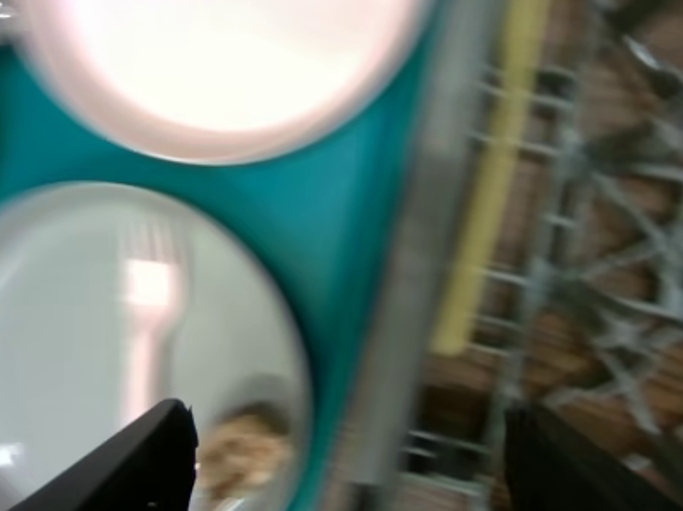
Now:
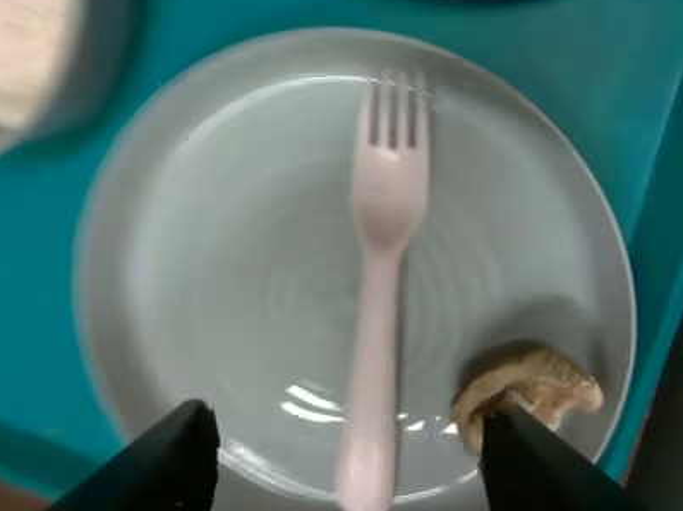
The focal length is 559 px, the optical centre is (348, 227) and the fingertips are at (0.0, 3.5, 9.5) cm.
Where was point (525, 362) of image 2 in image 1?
[236, 423]
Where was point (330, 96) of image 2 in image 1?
[111, 227]
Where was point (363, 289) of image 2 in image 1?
[139, 366]
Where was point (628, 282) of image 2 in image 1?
[305, 364]
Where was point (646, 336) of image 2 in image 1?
[322, 398]
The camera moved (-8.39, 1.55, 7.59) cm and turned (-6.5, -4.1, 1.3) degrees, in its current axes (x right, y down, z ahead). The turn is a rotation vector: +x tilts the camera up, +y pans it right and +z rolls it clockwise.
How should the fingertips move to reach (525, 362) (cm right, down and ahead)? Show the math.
In image 1: (236, 423)
Lens distortion: small
Corrected for the turn = (236, 423) rotated by (6.5, 4.1, -1.3) degrees = (284, 354)
Parallax in x = 284 - 525 = -241 px
Pixels from centre = 284 - 348 = -64 px
Depth = (focal length * move right - pixels from centre * move ahead) / parallax = (559 * (-8.39) - (-64) * 7.59) / (-241) = (-4690.01 - (-485.76)) / (-241) = -4204.25 / (-241) = 17.4 cm
Right of the camera = (x - centre x) * depth / focal length = (525 - 348) * 17.4 / 559 = 5.5 cm
Down from the camera = (y - centre y) * depth / focal length = (362 - 227) * 17.4 / 559 = 4.2 cm
From the fingertips = (right, down, depth) - fingertips = (5.5, 4.2, 17.4) - (0.0, 3.5, 9.5) = (5.5, 0.7, 7.9) cm
Between the fingers? no
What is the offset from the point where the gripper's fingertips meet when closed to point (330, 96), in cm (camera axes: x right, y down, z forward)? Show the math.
In image 1: (111, 227)
Lens distortion: small
Corrected for the turn = (111, 227) rotated by (6.5, 4.1, -1.3) degrees = (155, 169)
Parallax in x = 155 - 330 = -175 px
Pixels from centre = 155 - 348 = -193 px
Depth = (focal length * move right - pixels from centre * move ahead) / parallax = (559 * (-8.39) - (-193) * 7.59) / (-175) = (-4690.01 - (-1464.87)) / (-175) = -3225.14 / (-175) = 18.4 cm
Right of the camera = (x - centre x) * depth / focal length = (330 - 348) * 18.4 / 559 = -0.6 cm
Down from the camera = (y - centre y) * depth / focal length = (96 - 227) * 18.4 / 559 = -4.3 cm
From the fingertips = (right, down, depth) - fingertips = (-0.6, -4.3, 18.4) - (0.0, 3.5, 9.5) = (-0.6, -7.8, 8.9) cm
Between the fingers? no
